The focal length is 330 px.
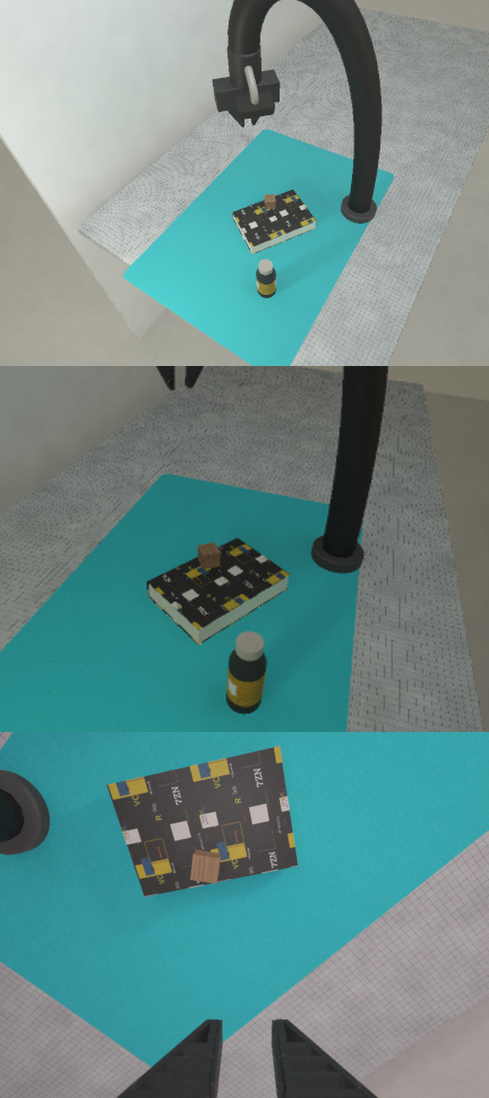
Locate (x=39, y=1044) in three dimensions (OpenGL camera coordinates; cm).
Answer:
(-30.8, -19.5, -49.7)

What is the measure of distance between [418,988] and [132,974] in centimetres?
40.2

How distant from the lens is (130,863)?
1.305ft

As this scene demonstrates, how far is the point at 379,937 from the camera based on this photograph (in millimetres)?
432

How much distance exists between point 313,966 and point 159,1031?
0.247 m

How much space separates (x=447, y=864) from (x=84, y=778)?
43.6 cm

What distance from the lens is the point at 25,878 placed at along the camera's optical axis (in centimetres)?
40.5

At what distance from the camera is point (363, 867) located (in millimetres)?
397

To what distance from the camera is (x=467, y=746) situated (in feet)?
1.146

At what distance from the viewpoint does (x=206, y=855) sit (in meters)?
0.339

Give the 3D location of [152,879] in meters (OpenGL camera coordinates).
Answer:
(-0.105, 0.040, -0.373)

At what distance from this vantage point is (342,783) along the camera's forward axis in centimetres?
36.4

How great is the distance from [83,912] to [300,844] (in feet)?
0.937

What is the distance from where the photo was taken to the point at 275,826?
35.1 centimetres

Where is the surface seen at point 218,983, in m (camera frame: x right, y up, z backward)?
(-0.037, -0.096, -0.458)

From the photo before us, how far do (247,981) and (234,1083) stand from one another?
19.1 centimetres

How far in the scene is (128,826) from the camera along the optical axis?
0.352 metres
